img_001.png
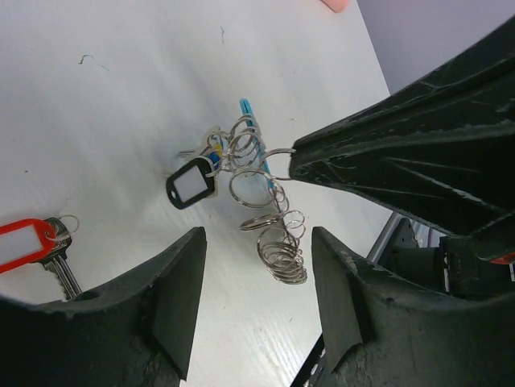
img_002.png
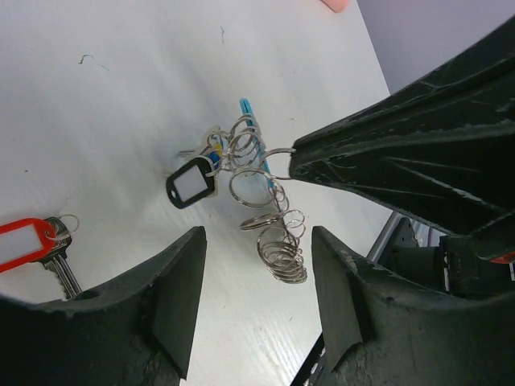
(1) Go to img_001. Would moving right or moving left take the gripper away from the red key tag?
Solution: right
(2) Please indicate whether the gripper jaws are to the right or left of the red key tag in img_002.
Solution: right
